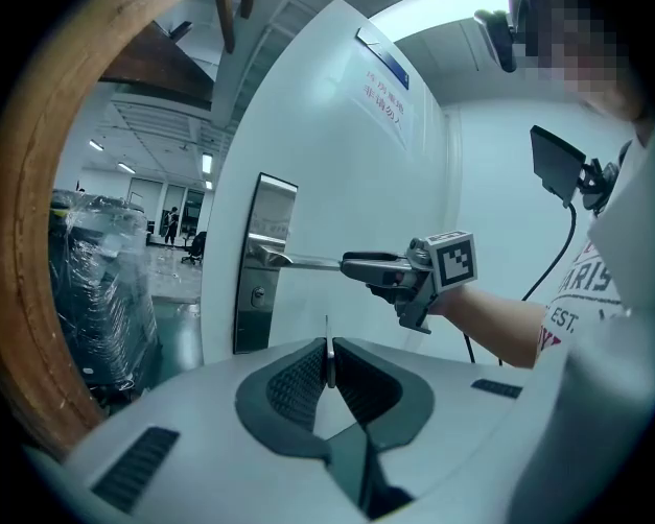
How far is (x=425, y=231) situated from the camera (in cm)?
58.9

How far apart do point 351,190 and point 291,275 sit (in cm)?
23.0

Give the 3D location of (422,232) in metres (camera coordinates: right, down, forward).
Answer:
(0.383, -0.121, 0.575)

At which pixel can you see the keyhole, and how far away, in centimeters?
(257, 296), 25.9 centimeters

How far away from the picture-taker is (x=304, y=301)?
329mm

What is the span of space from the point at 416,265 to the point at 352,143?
308mm

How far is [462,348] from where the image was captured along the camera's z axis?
1.897 feet

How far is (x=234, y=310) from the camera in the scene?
0.243 m

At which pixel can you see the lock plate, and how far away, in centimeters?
(268, 215), 24.3 centimeters

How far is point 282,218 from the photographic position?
257 millimetres

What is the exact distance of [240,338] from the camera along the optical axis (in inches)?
9.93

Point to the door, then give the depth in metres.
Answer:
(337, 152), 0.299 metres

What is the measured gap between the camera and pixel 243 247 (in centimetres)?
23.3

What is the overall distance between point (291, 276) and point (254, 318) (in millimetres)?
106

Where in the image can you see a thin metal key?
[329,350]

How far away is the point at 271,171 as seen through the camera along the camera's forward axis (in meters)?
0.236

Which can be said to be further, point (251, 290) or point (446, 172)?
point (446, 172)

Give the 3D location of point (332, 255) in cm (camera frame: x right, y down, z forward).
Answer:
(1.2, -1.5, 34.7)

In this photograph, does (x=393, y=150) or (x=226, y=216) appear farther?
(x=393, y=150)

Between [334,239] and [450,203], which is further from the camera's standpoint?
[450,203]

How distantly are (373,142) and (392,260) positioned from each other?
32.8cm
